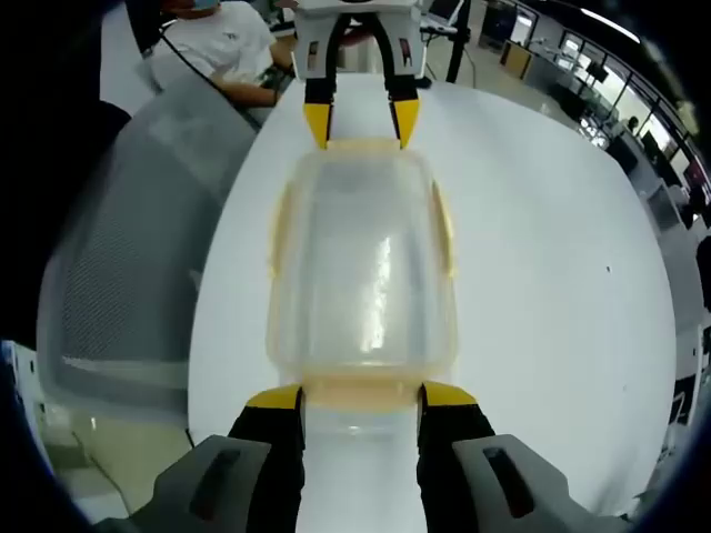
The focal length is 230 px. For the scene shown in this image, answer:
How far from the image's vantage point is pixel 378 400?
106 mm

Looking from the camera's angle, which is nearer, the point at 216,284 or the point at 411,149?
the point at 216,284

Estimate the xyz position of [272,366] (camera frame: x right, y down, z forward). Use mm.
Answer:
(-77, 83, 190)

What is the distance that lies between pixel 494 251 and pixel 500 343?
101mm

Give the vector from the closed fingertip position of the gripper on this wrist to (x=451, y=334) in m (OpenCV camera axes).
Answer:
(0.072, -0.001, 0.068)

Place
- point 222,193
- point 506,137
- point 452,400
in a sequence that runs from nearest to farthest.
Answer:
1. point 452,400
2. point 222,193
3. point 506,137

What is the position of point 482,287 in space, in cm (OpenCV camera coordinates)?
(12.5, 1.4, 21.6)

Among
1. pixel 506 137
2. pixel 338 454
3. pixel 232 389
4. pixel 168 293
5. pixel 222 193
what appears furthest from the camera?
pixel 506 137

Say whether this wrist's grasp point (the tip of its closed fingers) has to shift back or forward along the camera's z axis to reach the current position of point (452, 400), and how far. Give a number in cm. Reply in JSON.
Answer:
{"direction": "back", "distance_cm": 4.5}

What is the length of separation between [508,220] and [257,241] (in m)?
0.299

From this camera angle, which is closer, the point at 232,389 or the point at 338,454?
the point at 338,454

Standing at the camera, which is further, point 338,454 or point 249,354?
point 249,354

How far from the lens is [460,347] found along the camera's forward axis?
0.195 m

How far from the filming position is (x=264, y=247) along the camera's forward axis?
23.5cm

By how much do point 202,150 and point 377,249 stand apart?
27.8 centimetres

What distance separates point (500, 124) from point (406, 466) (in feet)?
1.845

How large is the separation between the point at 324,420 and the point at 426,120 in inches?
17.11

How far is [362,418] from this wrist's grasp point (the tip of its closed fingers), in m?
0.082

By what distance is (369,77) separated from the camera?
1.320 feet

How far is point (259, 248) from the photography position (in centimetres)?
23.5

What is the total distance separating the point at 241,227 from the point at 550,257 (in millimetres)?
383

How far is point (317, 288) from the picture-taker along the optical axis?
18.0 cm

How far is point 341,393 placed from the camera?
10.8 centimetres

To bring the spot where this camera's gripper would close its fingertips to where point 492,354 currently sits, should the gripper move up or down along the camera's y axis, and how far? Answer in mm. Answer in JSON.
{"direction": "down", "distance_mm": 22}

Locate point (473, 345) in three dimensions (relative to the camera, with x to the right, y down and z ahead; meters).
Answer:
(0.107, 0.067, 0.195)

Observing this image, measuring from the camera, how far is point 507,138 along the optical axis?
32.3 centimetres

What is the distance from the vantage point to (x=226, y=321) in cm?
20.5
